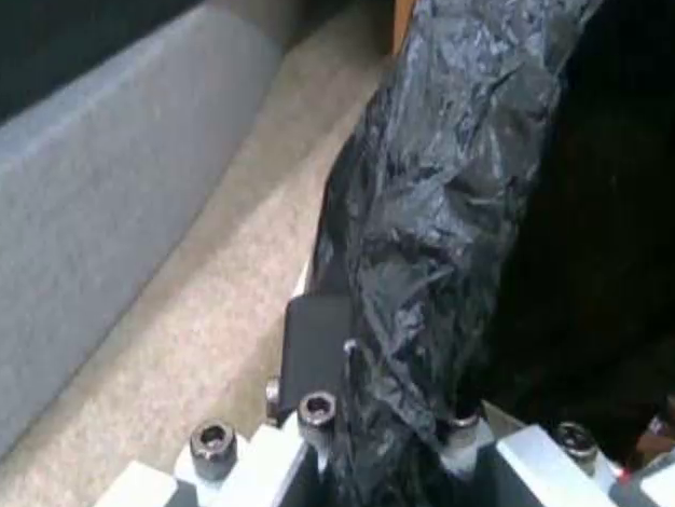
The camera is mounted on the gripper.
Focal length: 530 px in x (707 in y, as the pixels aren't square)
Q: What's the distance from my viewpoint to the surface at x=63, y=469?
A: 16.8 in.
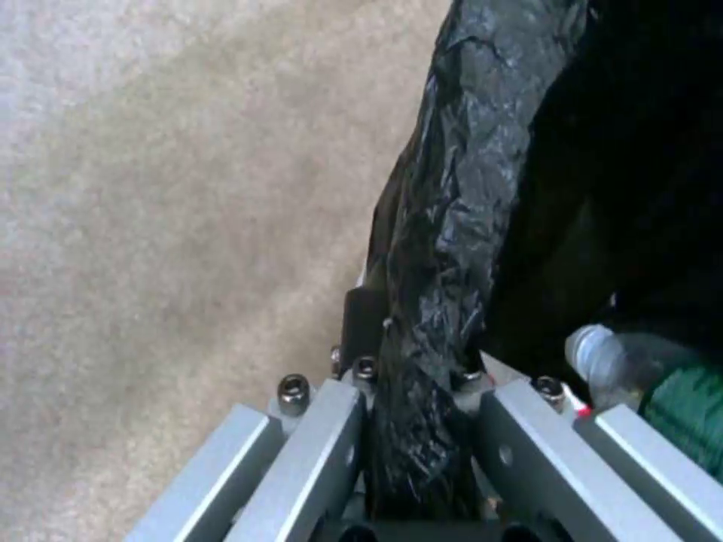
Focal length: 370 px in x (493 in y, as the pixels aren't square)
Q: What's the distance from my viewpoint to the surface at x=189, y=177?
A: 12.5 in.
